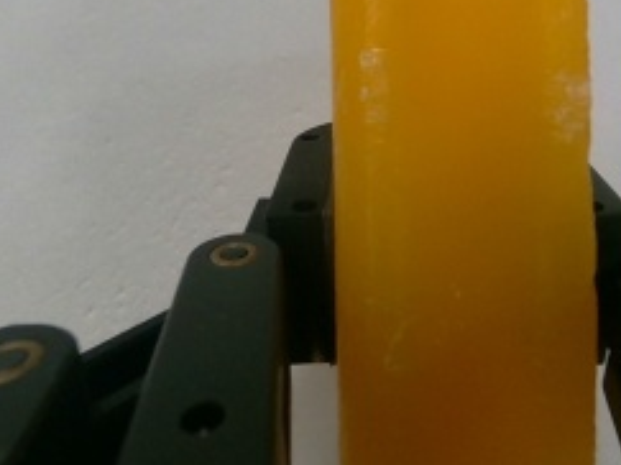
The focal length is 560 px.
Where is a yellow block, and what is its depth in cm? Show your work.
Position in the image: (466, 228)
Edge pixels: (335, 185), (588, 181)
Size in pixels = √((588 − 335)² + (185 − 181)²) = 253 px
Physical size ≈ 3.4 cm
Distance from the camera = focal length × physical size / size in pixels = 560 × 3.4 / 253 = 7.5 cm
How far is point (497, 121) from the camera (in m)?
0.07
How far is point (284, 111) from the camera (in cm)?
14.7
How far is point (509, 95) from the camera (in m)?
0.07
